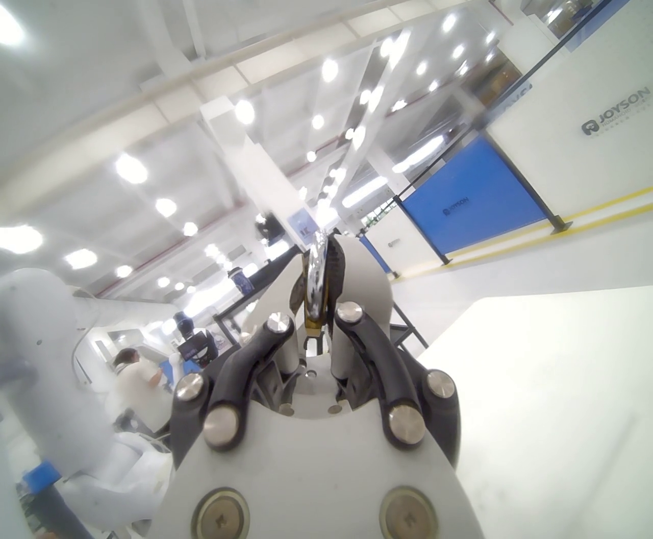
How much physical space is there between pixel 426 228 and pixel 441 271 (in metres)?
0.605

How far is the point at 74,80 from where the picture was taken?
243.3 cm

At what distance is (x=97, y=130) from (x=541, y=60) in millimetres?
4318

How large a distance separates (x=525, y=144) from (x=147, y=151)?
451.9 cm

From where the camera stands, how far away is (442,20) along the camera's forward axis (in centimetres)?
422.7

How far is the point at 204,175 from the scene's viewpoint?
4.591 meters

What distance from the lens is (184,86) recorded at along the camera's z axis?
300.1cm

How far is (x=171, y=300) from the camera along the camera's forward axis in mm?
7058

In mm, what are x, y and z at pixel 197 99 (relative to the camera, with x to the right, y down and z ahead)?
(-1561, -2032, 3014)

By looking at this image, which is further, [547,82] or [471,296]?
[471,296]

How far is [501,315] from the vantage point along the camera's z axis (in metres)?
0.549

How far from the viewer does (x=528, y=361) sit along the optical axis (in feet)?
1.297

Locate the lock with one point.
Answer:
(314, 288)

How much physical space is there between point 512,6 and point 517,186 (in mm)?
5180

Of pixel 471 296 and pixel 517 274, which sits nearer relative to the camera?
pixel 517 274

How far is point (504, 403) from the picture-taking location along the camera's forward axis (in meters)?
0.362

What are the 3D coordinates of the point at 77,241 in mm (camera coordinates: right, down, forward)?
(-4172, -333, 4021)

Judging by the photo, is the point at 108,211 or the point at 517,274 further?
the point at 108,211
